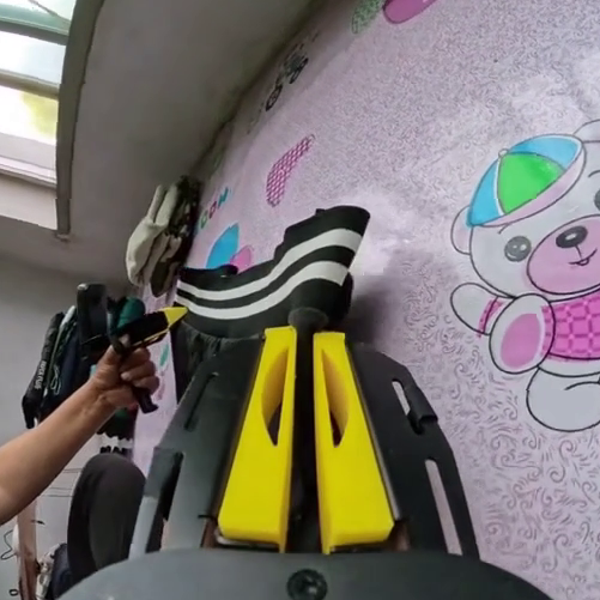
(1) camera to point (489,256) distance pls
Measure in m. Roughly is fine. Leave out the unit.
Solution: 0.17
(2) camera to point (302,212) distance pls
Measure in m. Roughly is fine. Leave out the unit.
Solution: 0.37
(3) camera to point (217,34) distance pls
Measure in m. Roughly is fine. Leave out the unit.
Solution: 0.65
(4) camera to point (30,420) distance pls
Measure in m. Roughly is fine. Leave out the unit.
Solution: 0.80
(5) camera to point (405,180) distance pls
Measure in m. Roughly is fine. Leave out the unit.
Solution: 0.25
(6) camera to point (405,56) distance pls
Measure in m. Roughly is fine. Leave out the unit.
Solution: 0.28
